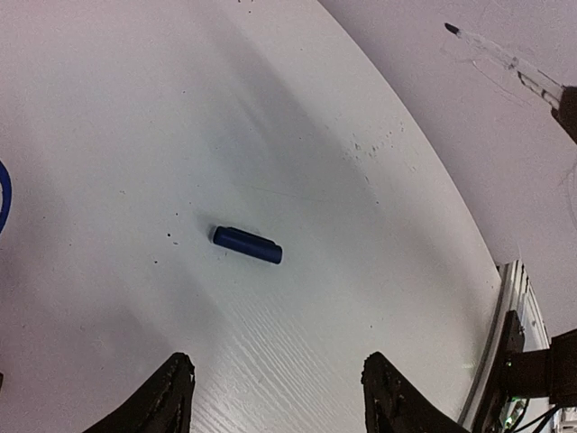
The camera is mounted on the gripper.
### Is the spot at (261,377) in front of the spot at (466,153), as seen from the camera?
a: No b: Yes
b

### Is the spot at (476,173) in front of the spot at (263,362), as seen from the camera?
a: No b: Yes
a

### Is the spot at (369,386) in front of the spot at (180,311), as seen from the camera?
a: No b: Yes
b

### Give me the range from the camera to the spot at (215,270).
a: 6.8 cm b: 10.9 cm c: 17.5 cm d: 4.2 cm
c

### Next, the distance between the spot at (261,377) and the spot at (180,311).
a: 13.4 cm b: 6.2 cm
b

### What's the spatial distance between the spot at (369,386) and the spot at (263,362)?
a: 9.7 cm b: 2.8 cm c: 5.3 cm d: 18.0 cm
a

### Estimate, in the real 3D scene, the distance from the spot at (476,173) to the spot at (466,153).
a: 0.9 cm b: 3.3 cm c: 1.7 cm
b

